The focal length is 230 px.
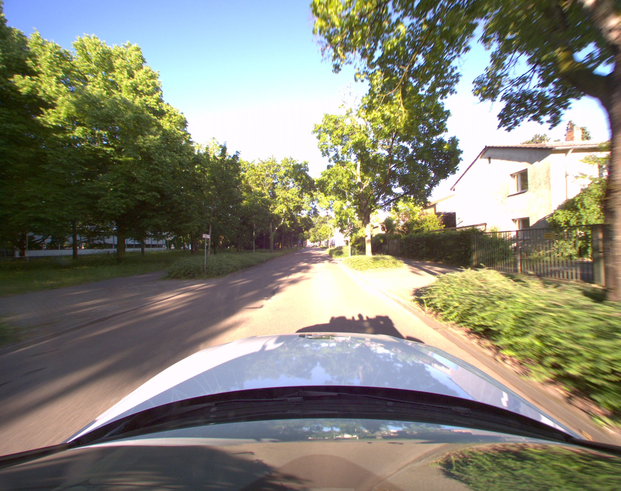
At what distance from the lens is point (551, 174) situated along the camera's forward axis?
12.8 m

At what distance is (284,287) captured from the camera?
870cm

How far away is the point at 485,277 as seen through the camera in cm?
436

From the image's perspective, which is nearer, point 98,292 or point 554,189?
point 98,292

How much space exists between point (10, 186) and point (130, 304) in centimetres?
1304

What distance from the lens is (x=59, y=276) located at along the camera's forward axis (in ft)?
37.3

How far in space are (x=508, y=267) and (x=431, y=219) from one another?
49.1ft

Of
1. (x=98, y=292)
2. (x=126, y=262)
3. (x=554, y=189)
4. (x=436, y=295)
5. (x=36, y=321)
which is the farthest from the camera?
(x=126, y=262)

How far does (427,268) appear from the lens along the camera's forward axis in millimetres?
12057

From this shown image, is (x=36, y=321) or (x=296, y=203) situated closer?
(x=36, y=321)

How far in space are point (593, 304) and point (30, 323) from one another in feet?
31.4

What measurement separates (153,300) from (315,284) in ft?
17.8

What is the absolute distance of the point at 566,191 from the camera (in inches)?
503

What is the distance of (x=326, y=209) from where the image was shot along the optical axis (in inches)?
1666

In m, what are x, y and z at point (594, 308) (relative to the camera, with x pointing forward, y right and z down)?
(2.48, 2.97, 0.67)

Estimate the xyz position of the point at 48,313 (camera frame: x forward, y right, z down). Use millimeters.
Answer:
(5848, -6710, 1733)

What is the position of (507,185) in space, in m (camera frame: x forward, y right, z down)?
(15.73, 13.05, -3.94)

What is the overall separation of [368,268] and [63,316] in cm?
1163

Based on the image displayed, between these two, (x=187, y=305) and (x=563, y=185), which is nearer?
(x=187, y=305)

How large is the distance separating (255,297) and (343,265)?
10539mm

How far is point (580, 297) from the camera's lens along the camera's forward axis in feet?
11.0

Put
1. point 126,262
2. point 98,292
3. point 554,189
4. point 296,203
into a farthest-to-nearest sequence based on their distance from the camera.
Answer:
point 296,203, point 126,262, point 554,189, point 98,292

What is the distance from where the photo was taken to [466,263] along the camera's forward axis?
1189 cm
